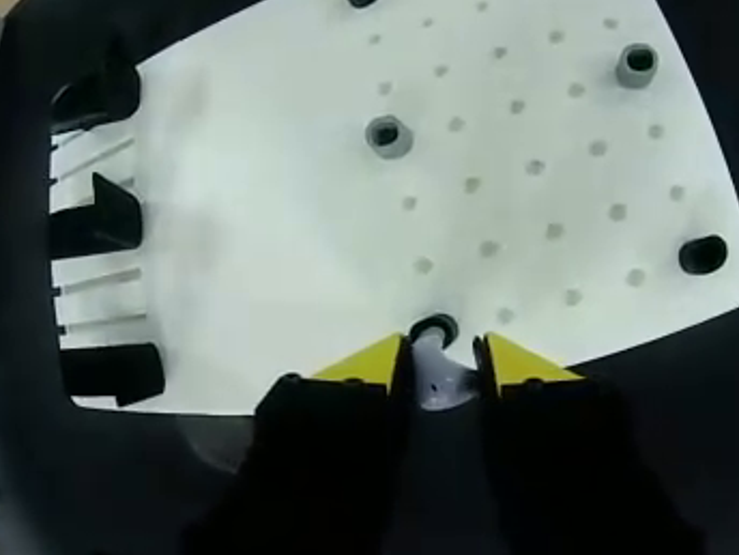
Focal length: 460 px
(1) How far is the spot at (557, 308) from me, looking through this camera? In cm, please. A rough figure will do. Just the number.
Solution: 12
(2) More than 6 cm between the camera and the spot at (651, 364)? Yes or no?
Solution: yes
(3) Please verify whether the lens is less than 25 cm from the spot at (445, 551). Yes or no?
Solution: yes
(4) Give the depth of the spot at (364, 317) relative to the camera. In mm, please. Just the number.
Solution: 142
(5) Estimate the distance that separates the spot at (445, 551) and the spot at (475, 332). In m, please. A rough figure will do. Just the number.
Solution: 0.08
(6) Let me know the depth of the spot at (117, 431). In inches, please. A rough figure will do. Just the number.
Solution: 8
